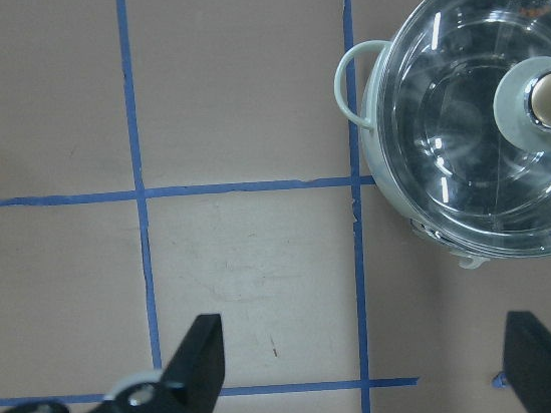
Question: How much distance separates the camera from the lid at (509, 112) (mm)? Format: JSON
Answer: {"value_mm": 339}

Question: What is the up/down distance the TCP must travel in the tool frame to align with the lid at (509, 112) (mm)? Format: JSON Positive means down.
Answer: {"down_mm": -71}

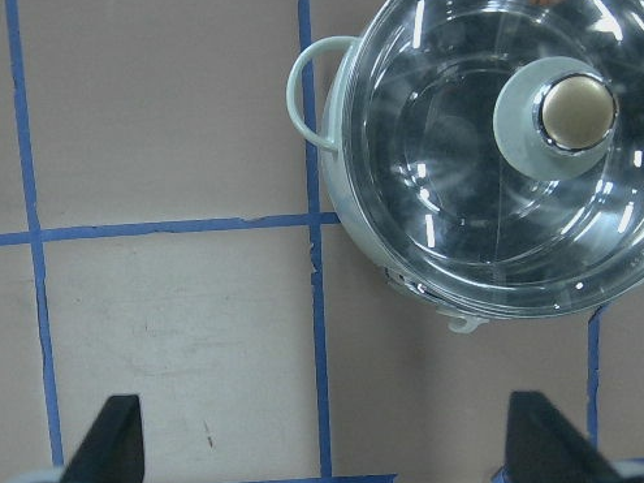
Question: How much distance separates the camera from the lid at (513, 137) (mm)? Format: JSON
Answer: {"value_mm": 341}

Question: What is the up/down distance the TCP must travel in the tool frame to align with the lid at (513, 137) (mm)? Format: JSON Count down as positive.
Answer: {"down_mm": -69}

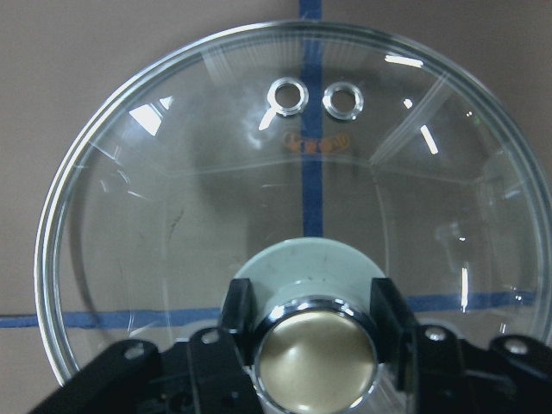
Question: How much distance separates the camera from the lid at (269, 134) (mm)? Format: JSON
Answer: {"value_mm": 213}

Question: What is the up/down distance the TCP must travel in the tool frame to align with the lid at (269, 134) (mm)? Format: JSON Positive means down.
Answer: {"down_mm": -64}

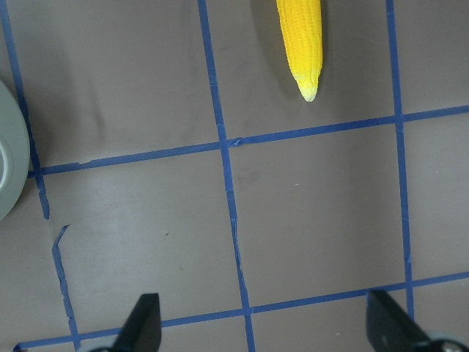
Question: How much distance separates the camera from the corn at (300, 15) (mm)? Format: JSON
Answer: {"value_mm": 390}

Question: What is the up/down distance the TCP must travel in the tool frame to align with the corn at (300, 15) (mm)? Format: JSON Count down as positive.
Answer: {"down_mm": -219}

